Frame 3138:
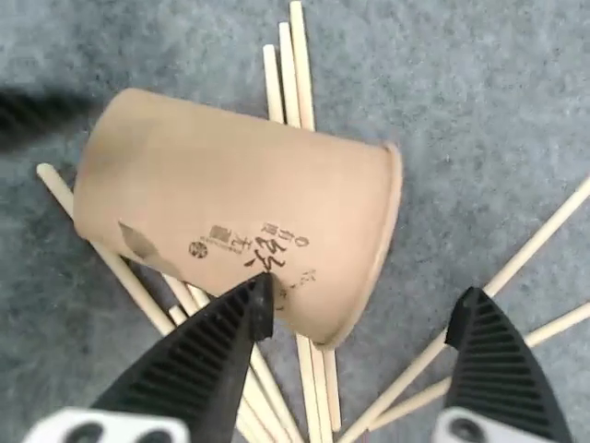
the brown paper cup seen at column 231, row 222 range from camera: 13.9 centimetres
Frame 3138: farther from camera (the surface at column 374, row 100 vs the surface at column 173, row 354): the surface at column 374, row 100
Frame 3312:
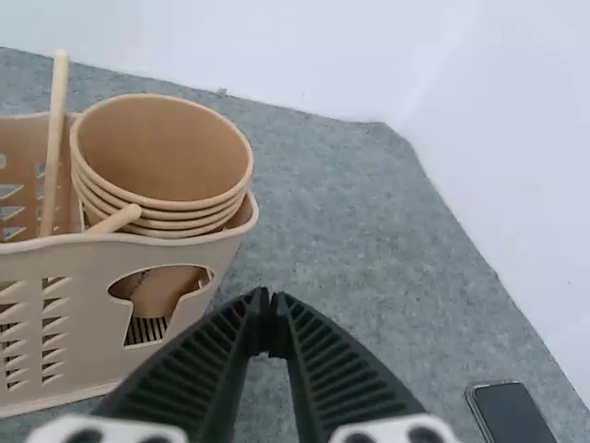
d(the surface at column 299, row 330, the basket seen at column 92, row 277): 10.6 centimetres
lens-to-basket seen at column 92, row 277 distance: 17.5 centimetres
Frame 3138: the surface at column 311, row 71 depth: 19.2 centimetres
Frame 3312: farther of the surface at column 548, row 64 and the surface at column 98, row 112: the surface at column 548, row 64
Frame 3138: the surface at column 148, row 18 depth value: 17.8 centimetres
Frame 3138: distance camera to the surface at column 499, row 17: 20.8 centimetres
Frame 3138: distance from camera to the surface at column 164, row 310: 18.8 centimetres
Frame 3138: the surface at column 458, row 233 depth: 21.6 centimetres
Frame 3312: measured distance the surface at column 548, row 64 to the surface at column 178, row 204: 53.2 centimetres
